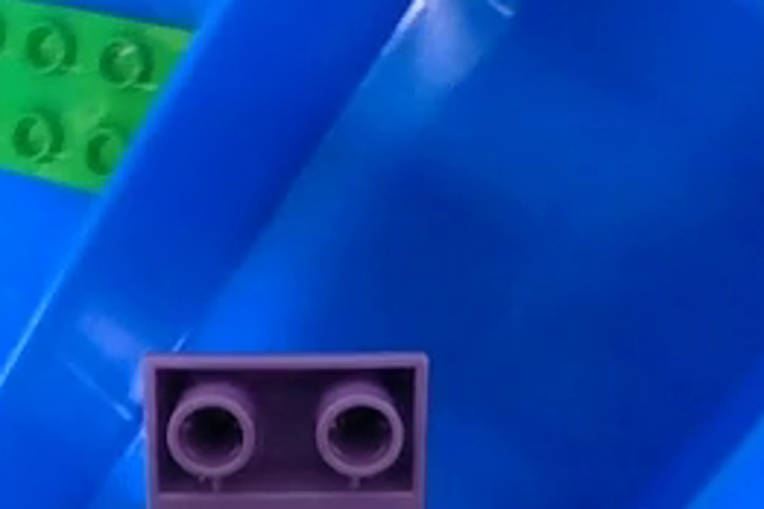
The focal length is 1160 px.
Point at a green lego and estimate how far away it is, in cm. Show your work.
Pixel: (57, 86)
Opposite edges: (44, 179), (76, 9)
Apparent span = sqrt((76 - 44)**2 + (179 - 9)**2) = 173 px
Actual span ~ 3.1 cm
Depth = focal length * actual span / apparent span = 1160 * 3.1 / 173 = 20.8 cm
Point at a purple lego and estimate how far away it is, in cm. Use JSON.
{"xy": [282, 457], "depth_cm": 13.5}
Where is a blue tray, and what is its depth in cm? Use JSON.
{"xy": [633, 77], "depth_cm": 18.0}
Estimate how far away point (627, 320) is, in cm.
18.6
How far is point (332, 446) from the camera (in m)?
0.130
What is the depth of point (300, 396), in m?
0.133
